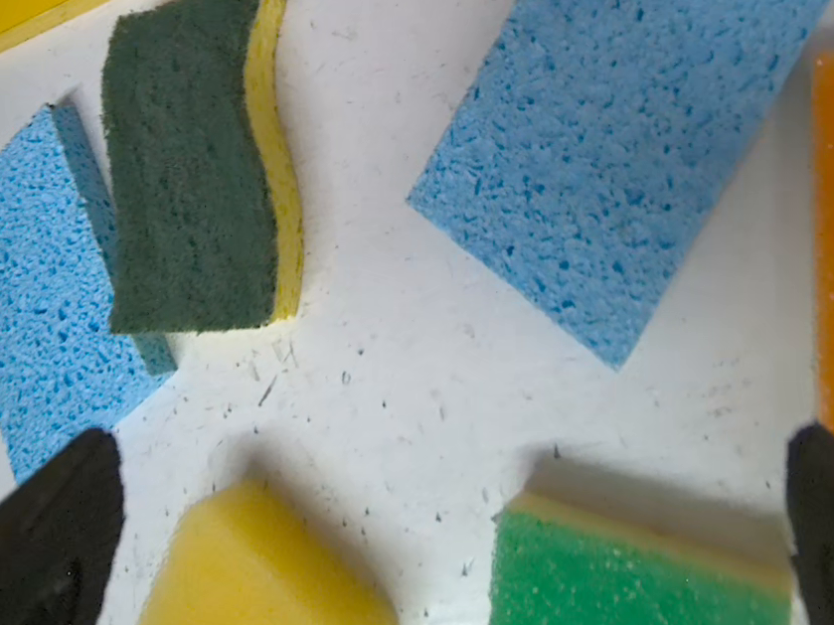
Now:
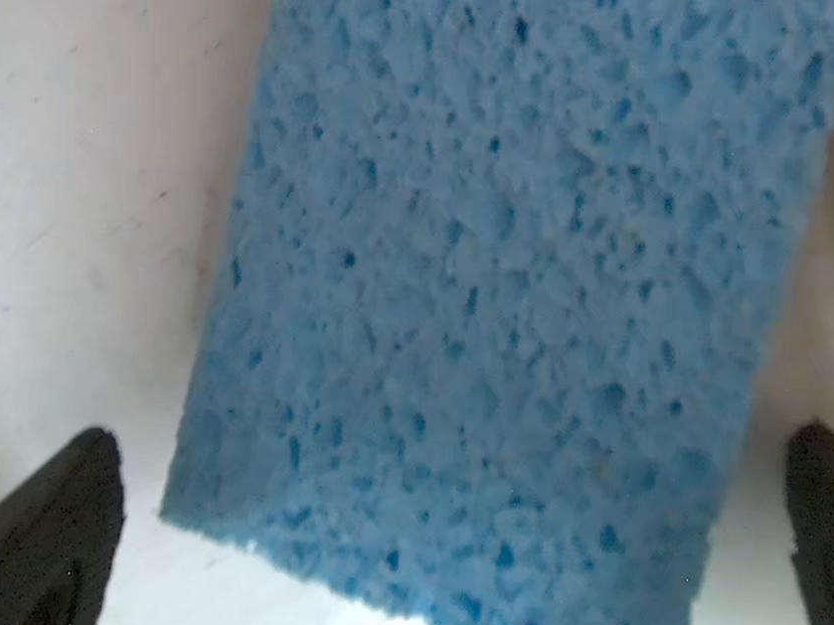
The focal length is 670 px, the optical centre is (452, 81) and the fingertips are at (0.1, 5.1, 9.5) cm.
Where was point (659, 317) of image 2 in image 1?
[670, 163]
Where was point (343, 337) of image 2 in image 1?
[516, 137]
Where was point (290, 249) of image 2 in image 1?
[504, 90]
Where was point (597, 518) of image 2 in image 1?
[615, 254]
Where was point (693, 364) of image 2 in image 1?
[681, 189]
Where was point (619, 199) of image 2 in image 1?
[666, 102]
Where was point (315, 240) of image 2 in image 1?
[516, 89]
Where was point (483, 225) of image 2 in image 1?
[597, 99]
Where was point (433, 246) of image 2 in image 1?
[571, 105]
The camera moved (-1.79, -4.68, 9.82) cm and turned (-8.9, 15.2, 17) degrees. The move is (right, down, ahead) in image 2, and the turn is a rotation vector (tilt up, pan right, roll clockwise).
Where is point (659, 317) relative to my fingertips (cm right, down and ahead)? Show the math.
In image 1: (670, 163)
Lens distortion: small
With the camera's turn undone = (670, 163) rotated by (8.9, -15.2, -17) degrees = (486, 20)
Shift in y = 20 - 317 = -297 px
Pixels from centre = 20 - 81 = -61 px
Depth = (focal length * move down - pixels from centre * move ahead) / shift = (670 * (-4.68) - (-61) * 9.82) / (-297) = (-3135.6 - (-599.02)) / (-297) = -2536.58 / (-297) = 8.5 cm
Right of the camera ≈ 2.6 cm
Down from the camera ≈ 2.8 cm
From the fingertips = (right, down, depth) - fingertips = (2.6, 2.8, 8.5) - (0.1, 5.1, 9.5) = (2.5, -2.3, -1.0) cm
Would closing now pinch that exact spot? no
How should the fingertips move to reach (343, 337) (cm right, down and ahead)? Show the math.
In image 1: (516, 137)
Lens distortion: small
With the camera's turn undone = (516, 137) rotated by (8.9, -15.2, -17) degrees = (337, 39)
Shift in y = 39 - 337 = -298 px
Pixels from centre = 39 - 81 = -42 px
Depth = (focal length * move down - pixels from centre * move ahead) / shift = (670 * (-4.68) - (-42) * 9.82) / (-298) = (-3135.6 - (-412.44)) / (-298) = -2723.16 / (-298) = 9.1 cm
Right of the camera ≈ -1.5 cm
Down from the camera ≈ 3.3 cm
From the fingertips = (right, down, depth) - fingertips = (-1.5, 3.3, 9.1) - (0.1, 5.1, 9.5) = (-1.6, -1.8, -0.4) cm
Would closing now pinch that exact spot? maybe
